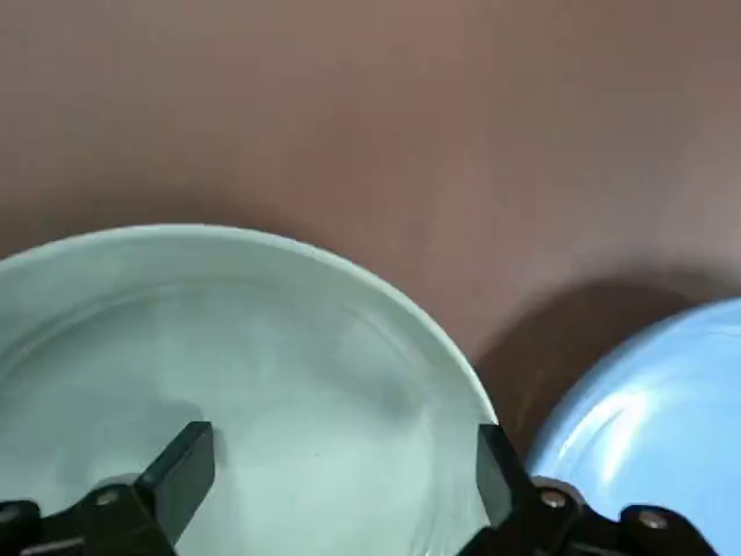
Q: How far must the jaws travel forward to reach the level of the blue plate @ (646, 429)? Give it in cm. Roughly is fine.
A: approximately 2 centimeters
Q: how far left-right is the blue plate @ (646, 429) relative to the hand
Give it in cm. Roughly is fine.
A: right by 12 centimeters
